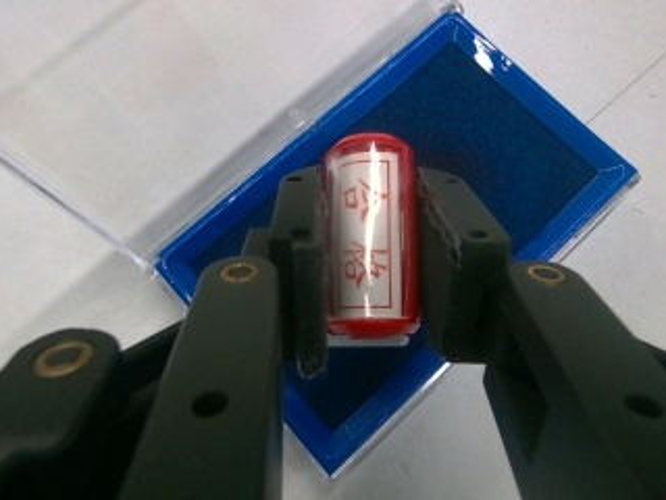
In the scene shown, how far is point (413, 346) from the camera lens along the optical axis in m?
0.133

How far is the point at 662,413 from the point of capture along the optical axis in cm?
5.1

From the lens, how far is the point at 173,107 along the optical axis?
0.549ft

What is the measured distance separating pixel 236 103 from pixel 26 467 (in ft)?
0.472

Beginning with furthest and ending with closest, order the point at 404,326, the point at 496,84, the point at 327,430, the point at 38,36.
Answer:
the point at 38,36 → the point at 496,84 → the point at 327,430 → the point at 404,326

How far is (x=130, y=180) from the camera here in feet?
0.529

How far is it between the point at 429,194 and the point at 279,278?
0.130ft

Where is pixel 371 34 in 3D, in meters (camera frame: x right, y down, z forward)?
(0.015, -0.082, 0.172)

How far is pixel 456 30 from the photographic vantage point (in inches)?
6.04

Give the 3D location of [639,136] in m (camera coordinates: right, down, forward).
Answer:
(0.111, -0.041, 0.161)

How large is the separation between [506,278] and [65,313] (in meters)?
0.141

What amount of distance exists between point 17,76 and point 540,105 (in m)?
0.191

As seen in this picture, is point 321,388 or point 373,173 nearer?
point 373,173

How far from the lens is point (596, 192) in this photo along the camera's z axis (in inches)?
5.52

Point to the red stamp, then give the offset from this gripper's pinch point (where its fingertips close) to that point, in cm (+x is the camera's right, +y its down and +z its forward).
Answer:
(371, 244), offset (0.3, 0.3, -0.6)

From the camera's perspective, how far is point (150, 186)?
161mm

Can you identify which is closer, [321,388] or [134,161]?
[321,388]

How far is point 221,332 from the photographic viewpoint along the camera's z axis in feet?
0.213
